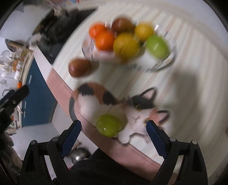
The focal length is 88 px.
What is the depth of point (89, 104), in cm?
25.1
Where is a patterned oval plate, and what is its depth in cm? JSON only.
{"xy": [161, 65], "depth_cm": 16.7}
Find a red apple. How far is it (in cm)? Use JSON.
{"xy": [79, 68], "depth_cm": 20.9}
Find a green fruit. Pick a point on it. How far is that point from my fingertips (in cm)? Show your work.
Where the fingertips would meet: at (114, 121), depth ≈ 12.9 cm
Green fruit: at (109, 125), depth ≈ 18.1 cm
Forward = object depth − fingertip depth = 18.1 − 12.9 = 5.2 cm
Right of the fingertips ≈ -1.0 cm
Down from the fingertips ≈ 2.5 cm
Straight-line distance = √(forward² + right² + down²) = √(5.2² + (-1.0)² + 2.5²) = 5.9 cm
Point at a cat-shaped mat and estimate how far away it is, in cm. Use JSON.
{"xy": [91, 102], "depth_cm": 24.8}
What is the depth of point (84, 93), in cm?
25.8
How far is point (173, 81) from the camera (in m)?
0.176
